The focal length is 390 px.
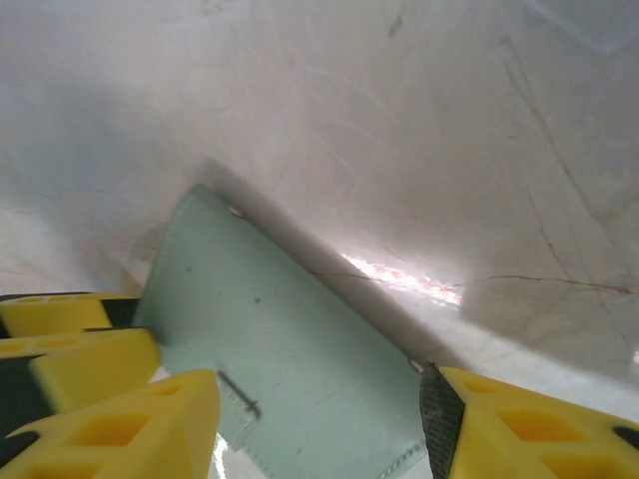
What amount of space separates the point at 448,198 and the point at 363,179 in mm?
23

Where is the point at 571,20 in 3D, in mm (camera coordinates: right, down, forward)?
(48, -41, 72)

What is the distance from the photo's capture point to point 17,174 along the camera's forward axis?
215mm

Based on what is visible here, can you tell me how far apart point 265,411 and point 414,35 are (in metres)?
0.118

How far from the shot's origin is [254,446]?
138 millimetres

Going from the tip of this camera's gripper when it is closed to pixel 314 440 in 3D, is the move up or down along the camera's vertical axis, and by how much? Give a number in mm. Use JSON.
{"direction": "down", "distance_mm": 29}

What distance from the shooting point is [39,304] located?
16.9 cm

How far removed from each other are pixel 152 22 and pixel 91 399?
11.8cm

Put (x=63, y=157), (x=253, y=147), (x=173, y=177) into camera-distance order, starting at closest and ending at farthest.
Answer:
(x=253, y=147) → (x=173, y=177) → (x=63, y=157)

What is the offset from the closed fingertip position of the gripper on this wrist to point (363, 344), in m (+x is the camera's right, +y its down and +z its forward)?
(0.013, -0.005, 0.021)

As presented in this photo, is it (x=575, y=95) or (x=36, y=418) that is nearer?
(x=575, y=95)

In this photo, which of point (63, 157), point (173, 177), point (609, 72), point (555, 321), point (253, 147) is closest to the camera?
point (609, 72)

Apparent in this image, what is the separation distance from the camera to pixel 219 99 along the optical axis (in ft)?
0.401

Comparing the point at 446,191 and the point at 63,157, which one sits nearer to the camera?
the point at 446,191

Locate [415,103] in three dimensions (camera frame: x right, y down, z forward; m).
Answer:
(0.024, -0.032, 0.092)

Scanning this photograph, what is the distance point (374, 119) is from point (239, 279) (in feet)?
0.202

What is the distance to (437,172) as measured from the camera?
0.095 meters

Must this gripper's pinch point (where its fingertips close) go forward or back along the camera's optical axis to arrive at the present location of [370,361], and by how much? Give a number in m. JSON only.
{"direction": "forward", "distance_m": 0.019}

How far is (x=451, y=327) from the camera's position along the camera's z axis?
108 mm

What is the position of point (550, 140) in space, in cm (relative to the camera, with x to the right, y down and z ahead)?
(4.9, -2.1, 8.0)

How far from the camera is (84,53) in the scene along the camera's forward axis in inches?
5.84

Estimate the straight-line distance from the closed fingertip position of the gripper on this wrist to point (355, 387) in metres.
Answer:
0.023

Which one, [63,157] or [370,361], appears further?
[63,157]

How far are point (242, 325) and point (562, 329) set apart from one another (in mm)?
88

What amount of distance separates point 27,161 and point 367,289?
195mm

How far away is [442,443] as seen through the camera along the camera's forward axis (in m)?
0.079

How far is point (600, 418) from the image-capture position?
0.212 ft
